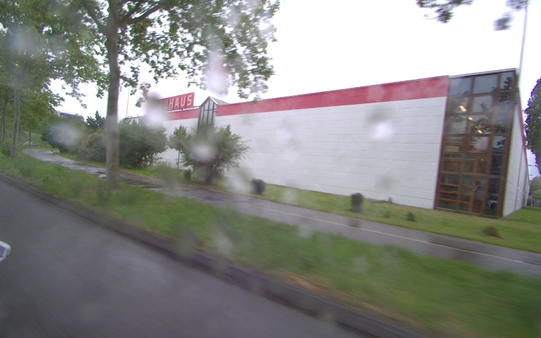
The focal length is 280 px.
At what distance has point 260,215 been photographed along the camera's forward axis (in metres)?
9.60

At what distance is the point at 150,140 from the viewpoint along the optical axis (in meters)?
22.0

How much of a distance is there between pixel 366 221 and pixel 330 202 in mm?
4320

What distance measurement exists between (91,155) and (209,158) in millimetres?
17649

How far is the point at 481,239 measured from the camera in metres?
9.19

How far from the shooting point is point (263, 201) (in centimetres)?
1296

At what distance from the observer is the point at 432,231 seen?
983 cm

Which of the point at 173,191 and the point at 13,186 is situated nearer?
the point at 13,186

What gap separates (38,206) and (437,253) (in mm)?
10429

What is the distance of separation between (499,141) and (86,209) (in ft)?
69.4

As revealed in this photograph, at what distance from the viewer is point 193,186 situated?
16.6 m

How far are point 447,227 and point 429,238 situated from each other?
3059 millimetres

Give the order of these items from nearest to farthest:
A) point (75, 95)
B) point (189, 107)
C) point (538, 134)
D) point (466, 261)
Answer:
point (466, 261)
point (75, 95)
point (189, 107)
point (538, 134)

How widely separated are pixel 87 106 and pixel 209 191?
1304 cm

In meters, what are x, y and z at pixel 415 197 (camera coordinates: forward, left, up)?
(19.83, -10.26, -1.43)

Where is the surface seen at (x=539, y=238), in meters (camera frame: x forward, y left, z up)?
(10.60, -10.21, -2.28)

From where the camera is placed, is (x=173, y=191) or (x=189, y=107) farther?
(x=189, y=107)

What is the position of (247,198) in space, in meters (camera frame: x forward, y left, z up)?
(13.63, 1.17, -1.06)

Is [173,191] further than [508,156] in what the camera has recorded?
No

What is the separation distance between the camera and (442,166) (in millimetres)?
19052

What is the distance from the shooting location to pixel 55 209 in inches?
281

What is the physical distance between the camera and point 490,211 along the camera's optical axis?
16948 millimetres

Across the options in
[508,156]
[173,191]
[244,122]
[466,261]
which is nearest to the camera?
[466,261]
